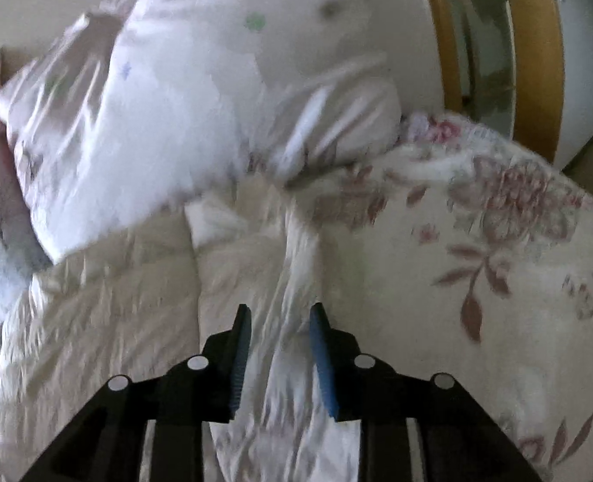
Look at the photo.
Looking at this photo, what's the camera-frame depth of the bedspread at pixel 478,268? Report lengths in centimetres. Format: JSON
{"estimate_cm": 17.2}

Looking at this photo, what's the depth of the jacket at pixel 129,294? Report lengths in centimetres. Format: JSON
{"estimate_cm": 15.6}

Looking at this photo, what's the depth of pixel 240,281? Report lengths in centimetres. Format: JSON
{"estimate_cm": 15.7}

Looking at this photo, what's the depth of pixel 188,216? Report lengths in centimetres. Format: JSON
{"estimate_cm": 20.5}

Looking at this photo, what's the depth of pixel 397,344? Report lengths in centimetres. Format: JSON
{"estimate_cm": 15.5}

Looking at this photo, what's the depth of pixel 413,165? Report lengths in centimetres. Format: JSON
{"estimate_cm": 28.3}

